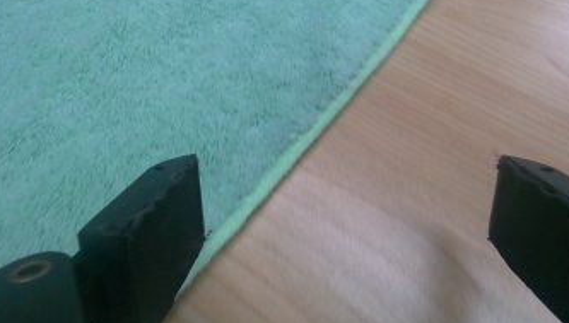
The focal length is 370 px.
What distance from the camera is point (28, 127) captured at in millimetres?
157

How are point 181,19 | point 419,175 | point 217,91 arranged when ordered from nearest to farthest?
point 419,175, point 217,91, point 181,19

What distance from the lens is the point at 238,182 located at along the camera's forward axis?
13.5 centimetres

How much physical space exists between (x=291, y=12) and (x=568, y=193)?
0.141 metres

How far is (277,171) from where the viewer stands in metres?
0.136

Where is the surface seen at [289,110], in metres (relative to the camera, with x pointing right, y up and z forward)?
(0.002, 0.020, 0.148)

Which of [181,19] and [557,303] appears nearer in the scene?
[557,303]

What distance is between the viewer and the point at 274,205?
0.427ft

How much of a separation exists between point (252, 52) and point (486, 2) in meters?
0.113

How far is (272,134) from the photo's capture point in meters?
0.143

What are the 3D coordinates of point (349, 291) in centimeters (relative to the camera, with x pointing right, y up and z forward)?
(2.0, -4.0, 11.4)

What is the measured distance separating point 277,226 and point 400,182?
0.046 m

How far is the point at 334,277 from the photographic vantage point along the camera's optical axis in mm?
117

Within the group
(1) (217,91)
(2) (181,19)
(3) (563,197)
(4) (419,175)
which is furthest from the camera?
(2) (181,19)

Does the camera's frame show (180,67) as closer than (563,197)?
No

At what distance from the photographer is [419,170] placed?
13.1cm

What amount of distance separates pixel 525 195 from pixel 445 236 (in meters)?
0.044

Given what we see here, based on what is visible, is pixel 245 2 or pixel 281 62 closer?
pixel 281 62

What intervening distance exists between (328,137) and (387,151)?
2.2 cm

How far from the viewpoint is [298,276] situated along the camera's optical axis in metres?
0.118

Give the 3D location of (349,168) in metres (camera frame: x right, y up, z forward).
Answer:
(0.024, -0.002, 0.134)

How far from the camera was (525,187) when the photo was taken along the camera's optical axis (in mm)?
78

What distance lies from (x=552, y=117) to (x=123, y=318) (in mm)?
155
